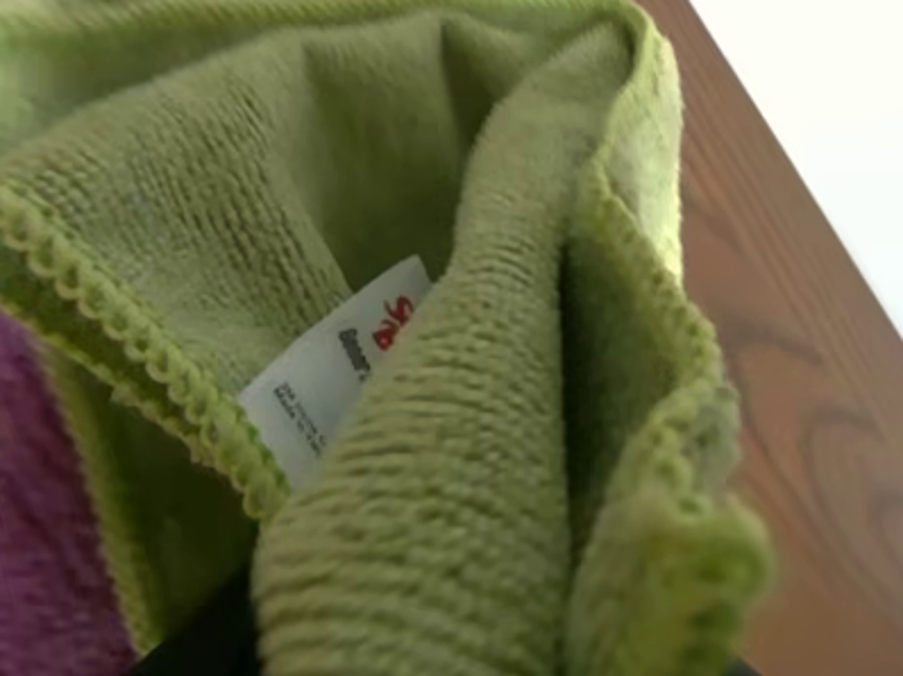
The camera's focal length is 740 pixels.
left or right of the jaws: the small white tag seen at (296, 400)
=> Left.
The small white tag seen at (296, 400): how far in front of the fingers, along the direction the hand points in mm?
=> 10 millimetres.
